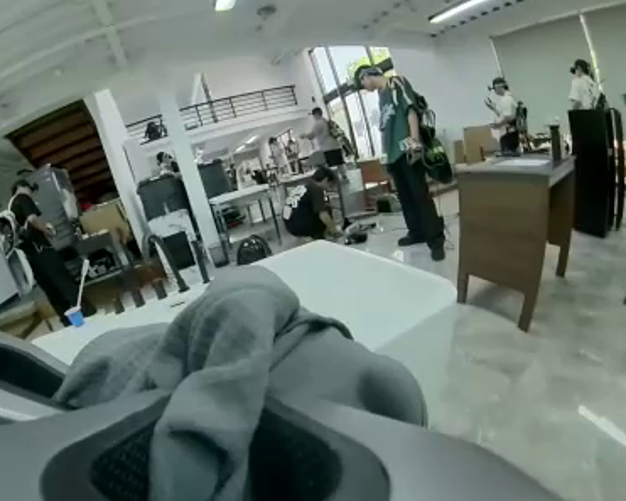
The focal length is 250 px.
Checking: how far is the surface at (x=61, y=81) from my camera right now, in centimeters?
Relative to the camera, the surface at (x=61, y=81) sits at a depth of 166.7 centimeters.
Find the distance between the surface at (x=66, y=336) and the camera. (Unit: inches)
The depth of the surface at (x=66, y=336) is 26.4 inches.
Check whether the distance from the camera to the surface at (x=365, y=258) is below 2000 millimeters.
yes
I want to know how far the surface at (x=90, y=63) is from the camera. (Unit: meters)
The distance between the lens and the surface at (x=90, y=63) is 1.780 meters.
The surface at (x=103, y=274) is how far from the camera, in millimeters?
Measured from the camera, the surface at (x=103, y=274) is 2299 millimeters away.
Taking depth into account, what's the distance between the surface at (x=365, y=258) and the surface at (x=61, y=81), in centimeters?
The distance from the surface at (x=365, y=258) to the surface at (x=61, y=81) is 361.4 centimeters.
